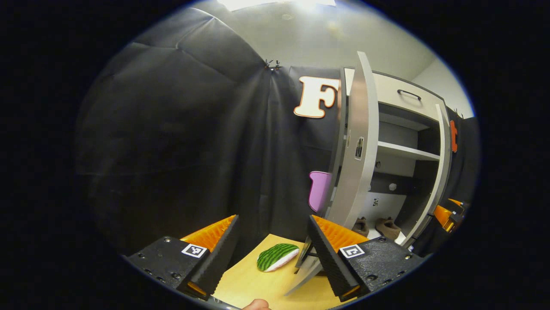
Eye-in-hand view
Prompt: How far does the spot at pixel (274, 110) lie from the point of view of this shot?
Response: 75.3 cm, roughly.

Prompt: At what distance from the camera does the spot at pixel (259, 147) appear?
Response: About 71.3 cm from the camera.

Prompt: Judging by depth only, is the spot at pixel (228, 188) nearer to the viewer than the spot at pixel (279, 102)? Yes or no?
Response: Yes.

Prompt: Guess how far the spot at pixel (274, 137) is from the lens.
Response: The spot at pixel (274, 137) sits about 75.8 cm away.

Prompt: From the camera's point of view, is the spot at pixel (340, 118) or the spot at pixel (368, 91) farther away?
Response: It's the spot at pixel (340, 118).

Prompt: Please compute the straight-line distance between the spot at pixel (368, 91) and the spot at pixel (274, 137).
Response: That's roughly 63.8 cm.

